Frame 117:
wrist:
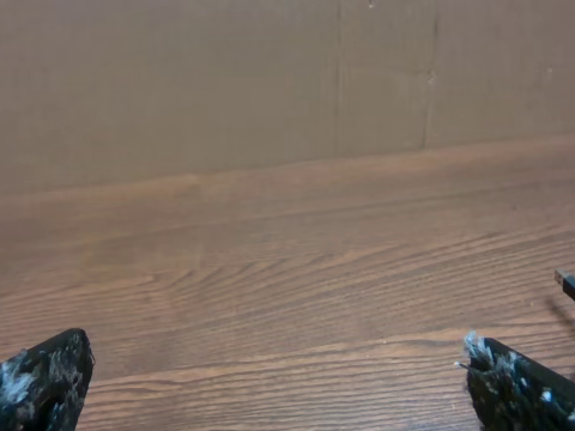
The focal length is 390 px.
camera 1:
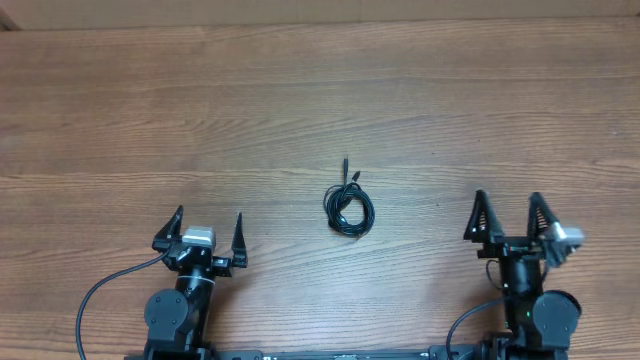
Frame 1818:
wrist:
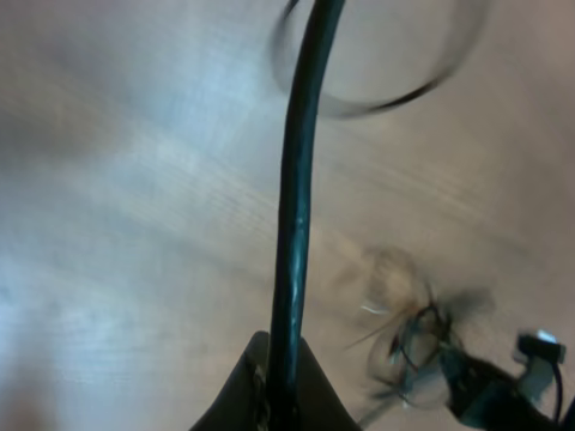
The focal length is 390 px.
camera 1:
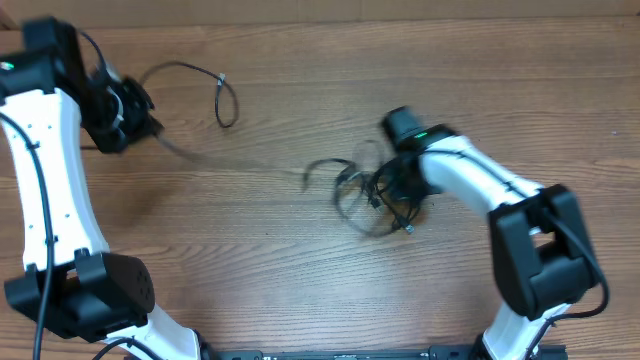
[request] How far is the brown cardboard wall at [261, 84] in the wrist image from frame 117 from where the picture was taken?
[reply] 56.7 centimetres
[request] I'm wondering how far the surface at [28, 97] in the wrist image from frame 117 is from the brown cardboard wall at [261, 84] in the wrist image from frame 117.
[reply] 32.8 centimetres
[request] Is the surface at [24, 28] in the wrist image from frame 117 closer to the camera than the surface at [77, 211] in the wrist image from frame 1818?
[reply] no
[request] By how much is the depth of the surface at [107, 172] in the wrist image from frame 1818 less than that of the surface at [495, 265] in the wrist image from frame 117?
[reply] 8.6 centimetres
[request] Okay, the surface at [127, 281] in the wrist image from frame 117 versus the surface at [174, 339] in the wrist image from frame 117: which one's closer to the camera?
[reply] the surface at [174, 339] in the wrist image from frame 117
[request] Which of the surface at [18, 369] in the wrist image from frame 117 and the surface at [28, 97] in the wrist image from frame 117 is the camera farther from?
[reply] the surface at [28, 97] in the wrist image from frame 117
